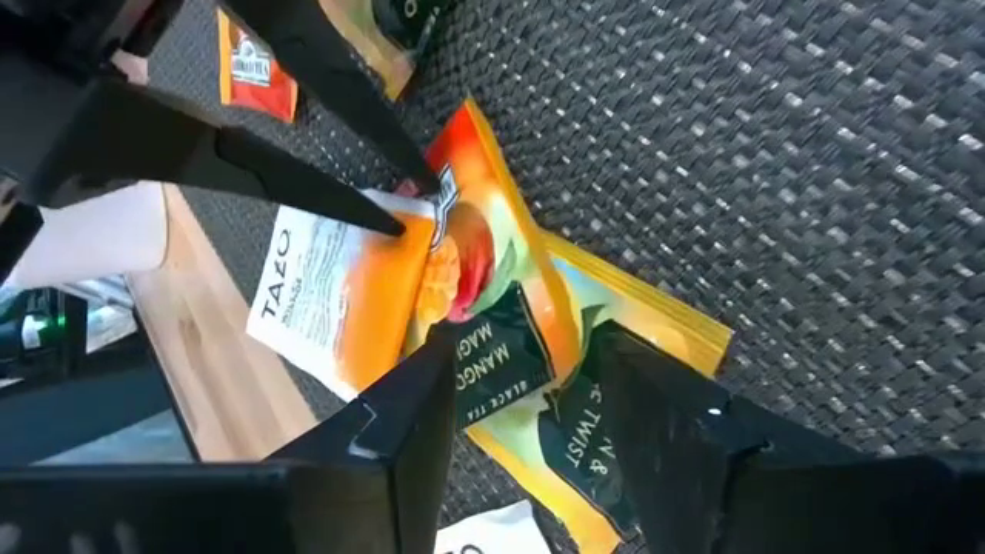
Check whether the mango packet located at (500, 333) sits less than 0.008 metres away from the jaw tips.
nope
